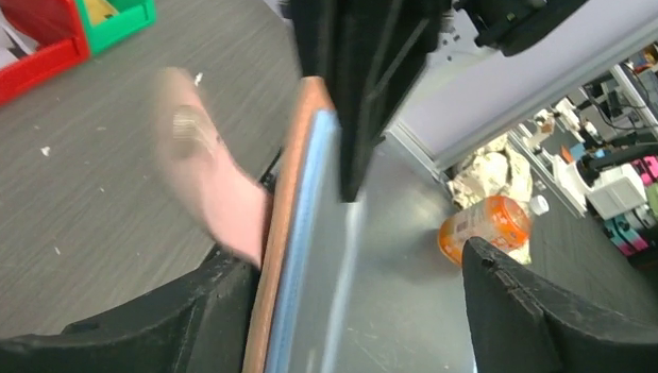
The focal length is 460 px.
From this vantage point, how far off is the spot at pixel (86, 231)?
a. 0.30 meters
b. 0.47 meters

b

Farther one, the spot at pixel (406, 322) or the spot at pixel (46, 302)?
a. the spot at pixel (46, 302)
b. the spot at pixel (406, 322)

b

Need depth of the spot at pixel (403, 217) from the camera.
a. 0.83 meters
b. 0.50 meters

a

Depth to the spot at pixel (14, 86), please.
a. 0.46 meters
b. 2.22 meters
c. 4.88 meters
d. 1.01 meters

a

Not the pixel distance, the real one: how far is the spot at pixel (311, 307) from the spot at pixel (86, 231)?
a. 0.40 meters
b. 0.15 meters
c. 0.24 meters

a

